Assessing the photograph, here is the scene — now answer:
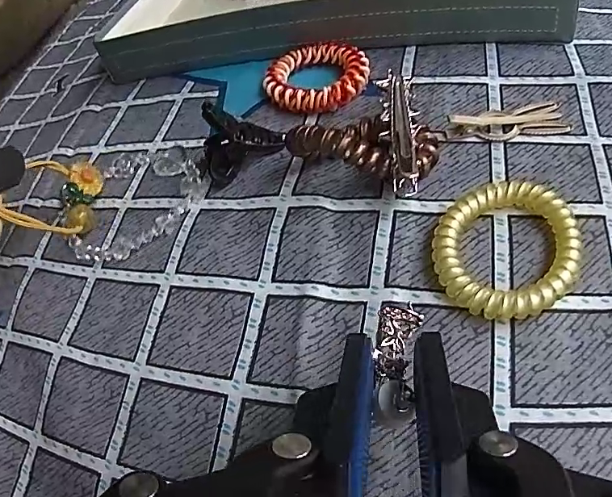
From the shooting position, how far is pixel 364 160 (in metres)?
0.183

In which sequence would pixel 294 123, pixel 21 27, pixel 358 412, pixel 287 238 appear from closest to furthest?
pixel 358 412
pixel 287 238
pixel 294 123
pixel 21 27

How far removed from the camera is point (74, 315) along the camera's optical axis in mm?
200

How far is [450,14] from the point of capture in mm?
223

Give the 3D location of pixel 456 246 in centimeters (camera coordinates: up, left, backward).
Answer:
(0.0, -5.1, -16.3)

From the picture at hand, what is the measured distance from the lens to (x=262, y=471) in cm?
7.2

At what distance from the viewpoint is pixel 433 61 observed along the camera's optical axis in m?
0.233

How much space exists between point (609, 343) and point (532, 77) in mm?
137

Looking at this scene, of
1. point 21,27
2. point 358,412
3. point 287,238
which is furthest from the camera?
point 21,27

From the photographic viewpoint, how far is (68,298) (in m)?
0.206

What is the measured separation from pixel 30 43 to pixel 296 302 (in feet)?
3.609

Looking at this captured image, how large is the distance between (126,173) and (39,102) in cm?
17.4

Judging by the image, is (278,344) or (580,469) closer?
(580,469)

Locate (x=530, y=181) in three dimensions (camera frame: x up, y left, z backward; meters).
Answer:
(0.026, -0.087, -0.177)

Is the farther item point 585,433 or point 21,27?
point 21,27

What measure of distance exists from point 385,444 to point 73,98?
1.024 feet

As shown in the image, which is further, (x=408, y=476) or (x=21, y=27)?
(x=21, y=27)

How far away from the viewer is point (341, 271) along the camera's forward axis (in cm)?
17.7

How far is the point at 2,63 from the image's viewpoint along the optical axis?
3.135 feet

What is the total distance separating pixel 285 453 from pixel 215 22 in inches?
9.55

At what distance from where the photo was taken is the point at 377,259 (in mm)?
175

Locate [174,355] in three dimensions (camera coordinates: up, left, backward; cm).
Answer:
(-3.9, 4.9, -17.6)

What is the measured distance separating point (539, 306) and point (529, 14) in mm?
158
